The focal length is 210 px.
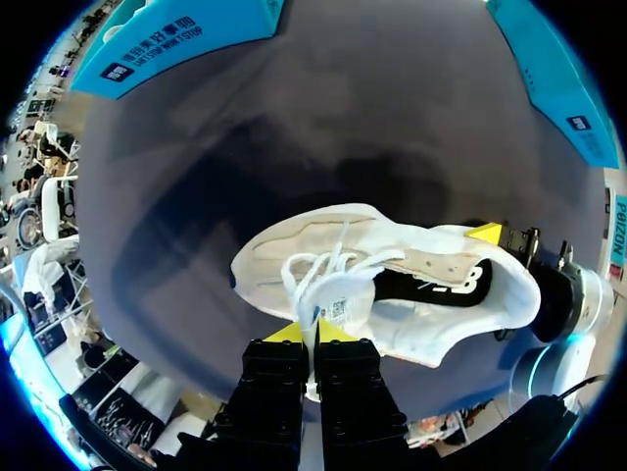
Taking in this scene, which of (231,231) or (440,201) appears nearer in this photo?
(440,201)

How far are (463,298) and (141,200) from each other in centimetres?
43.9

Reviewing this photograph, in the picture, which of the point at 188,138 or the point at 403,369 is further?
the point at 403,369

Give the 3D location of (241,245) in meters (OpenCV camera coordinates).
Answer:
(-0.081, 0.007, 0.228)

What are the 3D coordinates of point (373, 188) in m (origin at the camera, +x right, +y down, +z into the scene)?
(0.062, -0.051, 0.198)

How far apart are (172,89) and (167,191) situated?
6.28 inches

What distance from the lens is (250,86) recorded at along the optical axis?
185 millimetres

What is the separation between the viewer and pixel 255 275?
0.16 m

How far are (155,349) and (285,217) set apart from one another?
424 mm

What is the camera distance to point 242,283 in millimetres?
168

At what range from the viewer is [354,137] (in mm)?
189

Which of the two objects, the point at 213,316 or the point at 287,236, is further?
the point at 213,316

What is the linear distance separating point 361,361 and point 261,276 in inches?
4.32

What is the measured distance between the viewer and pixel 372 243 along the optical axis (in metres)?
0.14

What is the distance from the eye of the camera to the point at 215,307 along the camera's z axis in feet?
0.83

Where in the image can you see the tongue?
[344, 298]

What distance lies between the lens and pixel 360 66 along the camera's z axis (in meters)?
0.17

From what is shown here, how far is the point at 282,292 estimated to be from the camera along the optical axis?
0.511ft
